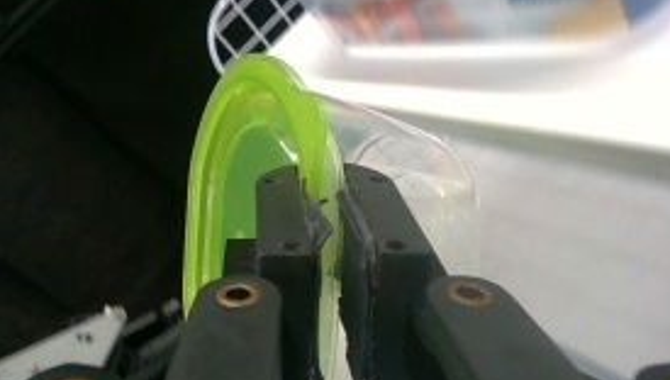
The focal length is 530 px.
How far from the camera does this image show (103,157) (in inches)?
47.21

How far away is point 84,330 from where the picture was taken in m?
0.349

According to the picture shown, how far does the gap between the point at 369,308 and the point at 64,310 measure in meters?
1.319

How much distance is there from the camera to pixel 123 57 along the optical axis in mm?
1155

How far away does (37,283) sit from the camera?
1.154 metres

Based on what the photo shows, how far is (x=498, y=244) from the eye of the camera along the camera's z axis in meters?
0.398

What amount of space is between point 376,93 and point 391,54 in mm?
27

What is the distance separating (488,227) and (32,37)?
1.049 m

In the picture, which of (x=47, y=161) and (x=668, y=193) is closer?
(x=668, y=193)

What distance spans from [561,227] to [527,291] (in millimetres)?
52

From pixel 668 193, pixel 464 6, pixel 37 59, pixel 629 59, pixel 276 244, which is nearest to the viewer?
pixel 276 244

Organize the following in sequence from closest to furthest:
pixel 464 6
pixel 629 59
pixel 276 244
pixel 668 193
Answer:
pixel 276 244 < pixel 629 59 < pixel 464 6 < pixel 668 193

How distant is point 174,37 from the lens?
119.8 centimetres

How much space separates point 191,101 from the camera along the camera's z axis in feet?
4.149

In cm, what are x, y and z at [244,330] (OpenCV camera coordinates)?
(-1.1, 1.7, 6.5)

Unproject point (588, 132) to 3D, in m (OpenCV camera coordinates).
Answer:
(0.071, -0.016, 0.158)

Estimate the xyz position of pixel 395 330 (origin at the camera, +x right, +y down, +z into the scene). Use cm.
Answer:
(0.9, 2.1, 8.1)

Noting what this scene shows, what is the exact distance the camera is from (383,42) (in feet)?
0.852

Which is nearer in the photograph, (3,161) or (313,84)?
(313,84)

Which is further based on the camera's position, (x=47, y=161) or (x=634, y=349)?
(x=47, y=161)

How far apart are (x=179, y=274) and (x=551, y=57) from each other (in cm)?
127.9

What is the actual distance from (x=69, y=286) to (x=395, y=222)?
1.299 m

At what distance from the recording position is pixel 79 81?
3.682ft
